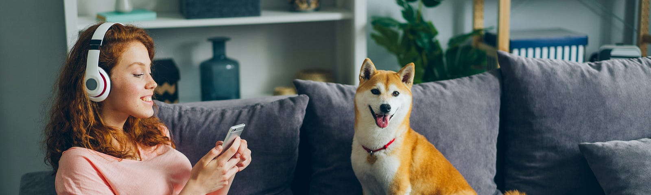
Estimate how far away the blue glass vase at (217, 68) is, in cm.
218.6
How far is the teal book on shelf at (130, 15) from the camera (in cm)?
193.3
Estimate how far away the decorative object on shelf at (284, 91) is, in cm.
224.6
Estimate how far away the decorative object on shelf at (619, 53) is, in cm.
218.4
